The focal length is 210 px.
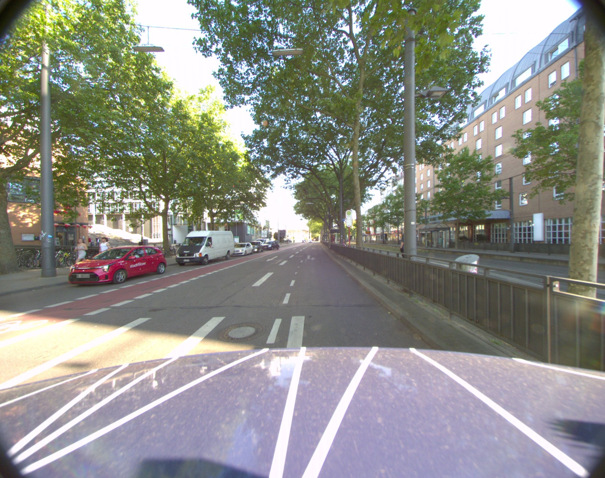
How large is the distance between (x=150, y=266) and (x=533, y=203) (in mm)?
42050

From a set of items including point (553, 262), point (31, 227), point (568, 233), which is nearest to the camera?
point (553, 262)

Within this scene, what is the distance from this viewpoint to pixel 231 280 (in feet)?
30.9

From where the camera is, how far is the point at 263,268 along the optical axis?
13.0 metres

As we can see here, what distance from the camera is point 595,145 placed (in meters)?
2.05

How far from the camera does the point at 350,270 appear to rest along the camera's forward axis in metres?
10.1

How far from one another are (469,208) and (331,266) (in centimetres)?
2073

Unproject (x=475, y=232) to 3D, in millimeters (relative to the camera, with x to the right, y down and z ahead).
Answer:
(31208, -1640, 38629)

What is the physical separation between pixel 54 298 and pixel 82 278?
1.02 m

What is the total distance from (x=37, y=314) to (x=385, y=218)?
161ft

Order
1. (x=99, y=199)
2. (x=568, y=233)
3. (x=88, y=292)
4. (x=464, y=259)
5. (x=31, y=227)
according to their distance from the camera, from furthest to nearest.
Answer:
(x=31, y=227) → (x=568, y=233) → (x=99, y=199) → (x=464, y=259) → (x=88, y=292)

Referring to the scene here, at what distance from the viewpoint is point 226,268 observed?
13205 millimetres

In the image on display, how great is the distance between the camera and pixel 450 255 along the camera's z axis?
795 inches

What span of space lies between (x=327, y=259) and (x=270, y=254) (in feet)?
31.7

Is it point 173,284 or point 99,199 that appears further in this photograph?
point 99,199

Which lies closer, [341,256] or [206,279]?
[206,279]

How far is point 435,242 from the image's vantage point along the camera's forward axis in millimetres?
29724

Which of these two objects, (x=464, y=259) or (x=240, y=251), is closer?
(x=464, y=259)

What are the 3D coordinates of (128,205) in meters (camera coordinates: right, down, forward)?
(-20.06, -4.14, 24.33)

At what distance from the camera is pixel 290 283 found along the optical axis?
27.0 ft

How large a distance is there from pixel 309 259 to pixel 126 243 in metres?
50.7

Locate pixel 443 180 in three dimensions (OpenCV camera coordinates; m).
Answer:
(15.65, -6.81, 23.80)

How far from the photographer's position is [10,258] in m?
10.6
